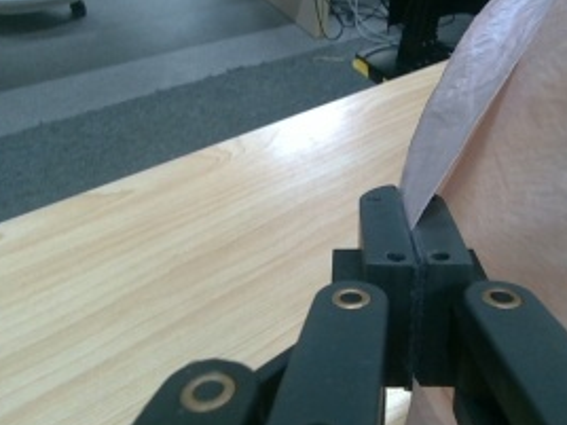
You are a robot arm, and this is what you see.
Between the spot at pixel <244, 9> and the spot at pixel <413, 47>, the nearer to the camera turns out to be the spot at pixel <413, 47>.
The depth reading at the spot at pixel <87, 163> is 1.25 metres.
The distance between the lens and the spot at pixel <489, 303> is 0.07 metres.
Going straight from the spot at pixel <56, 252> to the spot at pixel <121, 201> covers 0.06 metres.
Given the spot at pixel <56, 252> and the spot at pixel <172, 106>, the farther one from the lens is the spot at pixel <172, 106>.
